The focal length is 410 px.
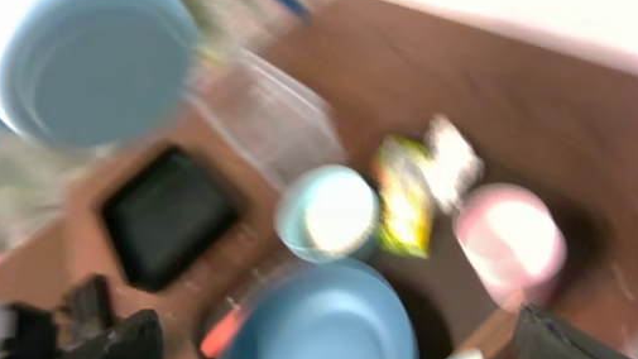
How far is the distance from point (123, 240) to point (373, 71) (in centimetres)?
52.6

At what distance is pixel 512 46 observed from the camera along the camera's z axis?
61.8cm

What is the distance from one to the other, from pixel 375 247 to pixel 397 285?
55 mm

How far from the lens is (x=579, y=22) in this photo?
1.689 ft

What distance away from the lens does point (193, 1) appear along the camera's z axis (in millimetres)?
902

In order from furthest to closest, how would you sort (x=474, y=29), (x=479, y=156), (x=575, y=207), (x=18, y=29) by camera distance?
(x=474, y=29)
(x=479, y=156)
(x=575, y=207)
(x=18, y=29)

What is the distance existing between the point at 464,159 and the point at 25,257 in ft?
3.170

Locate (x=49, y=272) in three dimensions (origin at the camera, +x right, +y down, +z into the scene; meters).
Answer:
(-0.564, 0.195, 0.870)

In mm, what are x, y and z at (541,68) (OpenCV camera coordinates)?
(311, -154, 562)

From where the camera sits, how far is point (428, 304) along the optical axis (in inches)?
16.35

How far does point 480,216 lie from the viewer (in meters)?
0.360

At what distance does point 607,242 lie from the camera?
379mm

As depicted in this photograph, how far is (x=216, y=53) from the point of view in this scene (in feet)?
3.183

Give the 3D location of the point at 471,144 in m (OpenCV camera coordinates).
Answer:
(0.200, -0.045, 0.528)

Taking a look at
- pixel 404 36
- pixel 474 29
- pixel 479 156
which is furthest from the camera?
pixel 404 36

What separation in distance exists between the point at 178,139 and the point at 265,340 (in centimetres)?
54.9

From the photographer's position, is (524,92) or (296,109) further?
(296,109)

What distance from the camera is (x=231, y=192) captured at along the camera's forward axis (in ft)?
2.216

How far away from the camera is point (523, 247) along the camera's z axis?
1.135ft

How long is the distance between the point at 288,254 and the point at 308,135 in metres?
0.159

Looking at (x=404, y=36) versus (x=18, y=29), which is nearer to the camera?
(x=18, y=29)

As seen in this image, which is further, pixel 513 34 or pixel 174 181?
pixel 174 181

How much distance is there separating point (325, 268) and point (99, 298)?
0.401 m
